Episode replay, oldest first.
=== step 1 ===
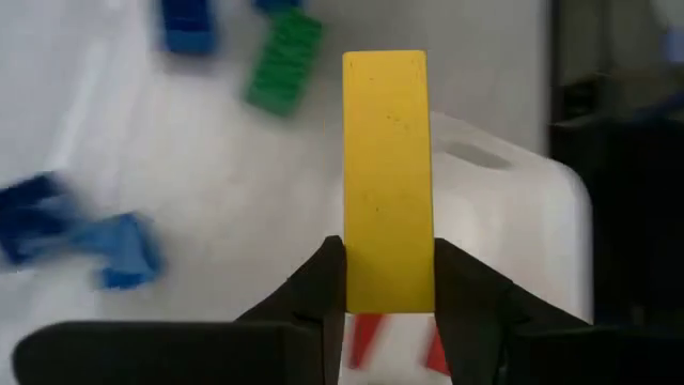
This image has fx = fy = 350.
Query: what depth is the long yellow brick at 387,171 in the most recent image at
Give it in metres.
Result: 0.096 m
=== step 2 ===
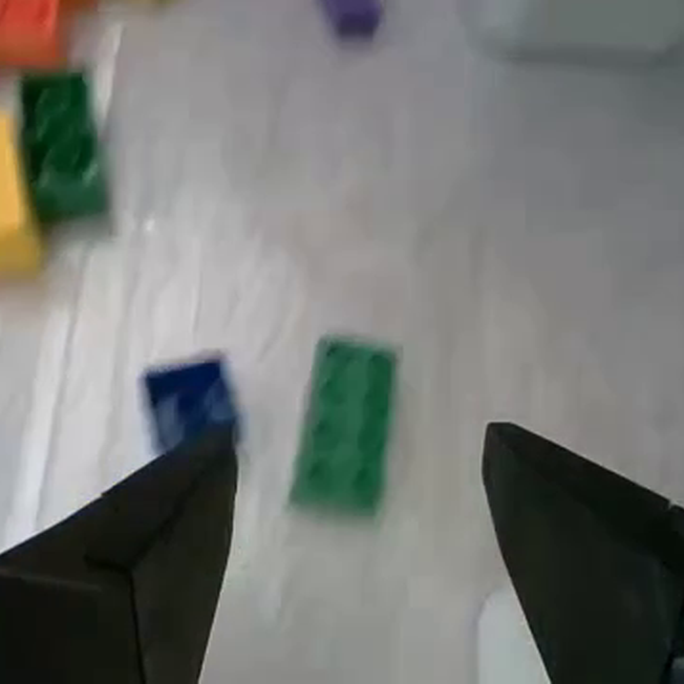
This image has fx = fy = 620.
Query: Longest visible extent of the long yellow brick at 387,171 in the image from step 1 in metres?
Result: 0.074 m
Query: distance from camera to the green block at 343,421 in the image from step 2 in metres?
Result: 0.231 m
